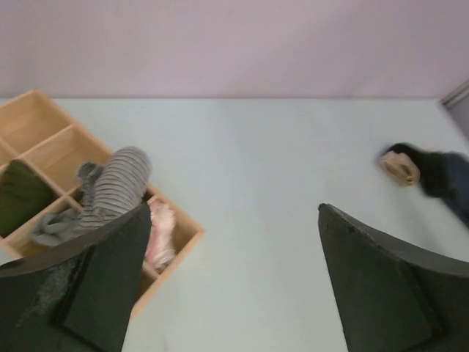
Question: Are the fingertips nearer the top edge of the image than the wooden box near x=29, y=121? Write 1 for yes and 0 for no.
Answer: 0

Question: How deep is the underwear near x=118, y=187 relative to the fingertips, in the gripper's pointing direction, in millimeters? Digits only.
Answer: 111

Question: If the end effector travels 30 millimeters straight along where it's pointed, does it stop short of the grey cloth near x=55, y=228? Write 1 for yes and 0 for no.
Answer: 1

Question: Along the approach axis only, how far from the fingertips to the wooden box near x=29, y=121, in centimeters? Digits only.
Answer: 23

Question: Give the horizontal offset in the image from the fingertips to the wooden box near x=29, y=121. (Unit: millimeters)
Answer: 288 to the left

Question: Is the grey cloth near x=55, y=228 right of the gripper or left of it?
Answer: left

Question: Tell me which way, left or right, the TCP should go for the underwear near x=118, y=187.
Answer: left

